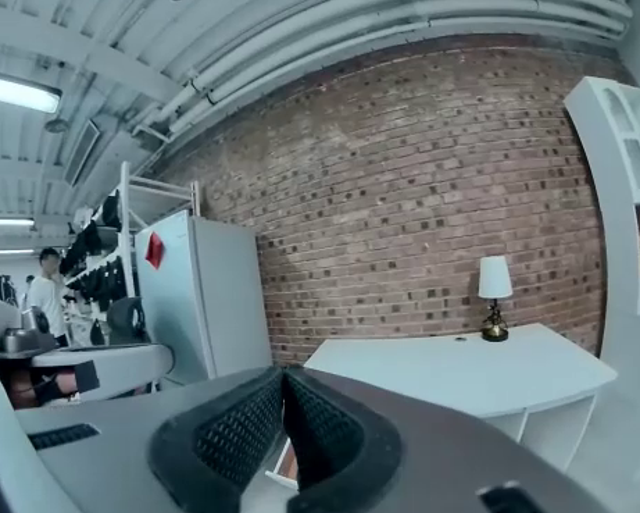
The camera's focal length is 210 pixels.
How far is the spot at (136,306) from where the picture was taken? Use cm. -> 67.6 cm.
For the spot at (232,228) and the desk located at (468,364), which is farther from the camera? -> The spot at (232,228).
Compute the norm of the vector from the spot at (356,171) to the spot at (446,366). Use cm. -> 104.4 cm.
